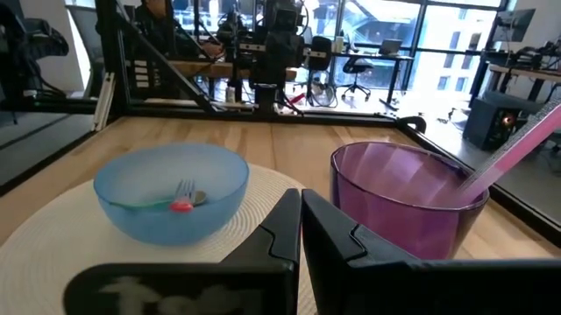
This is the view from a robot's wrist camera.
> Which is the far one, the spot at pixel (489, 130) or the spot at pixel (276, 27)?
The spot at pixel (489, 130)
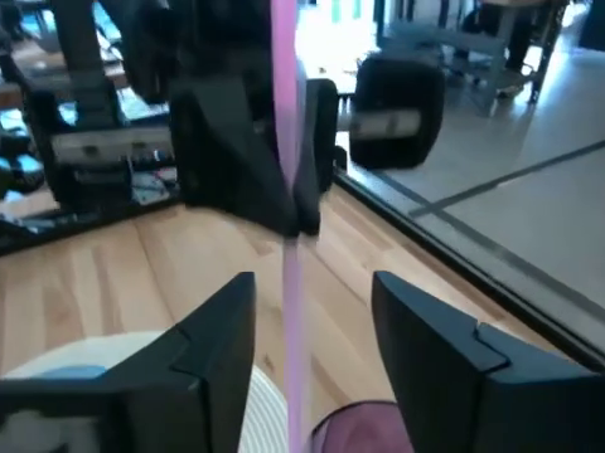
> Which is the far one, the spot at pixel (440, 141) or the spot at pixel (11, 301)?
The spot at pixel (440, 141)
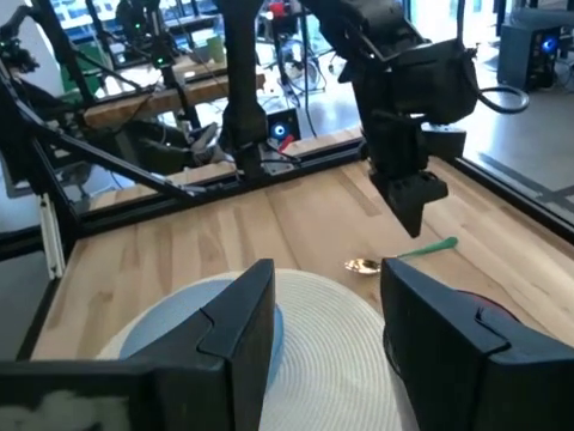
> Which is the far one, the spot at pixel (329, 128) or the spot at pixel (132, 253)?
The spot at pixel (329, 128)
